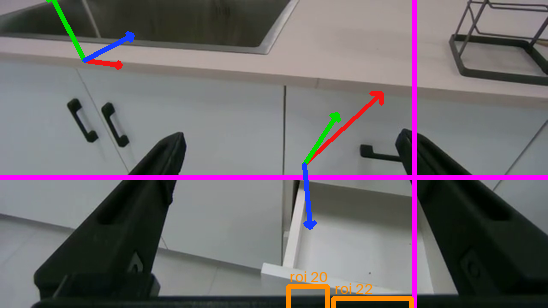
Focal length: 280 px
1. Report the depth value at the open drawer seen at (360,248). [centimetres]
66.0cm
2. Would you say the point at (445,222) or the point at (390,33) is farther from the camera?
the point at (390,33)
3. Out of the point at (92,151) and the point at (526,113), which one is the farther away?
the point at (92,151)
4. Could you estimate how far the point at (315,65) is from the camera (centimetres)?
44.1cm
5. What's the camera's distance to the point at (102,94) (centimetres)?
54.1cm
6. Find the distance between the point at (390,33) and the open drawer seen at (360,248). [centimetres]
47.7cm
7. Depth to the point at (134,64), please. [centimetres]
46.1cm
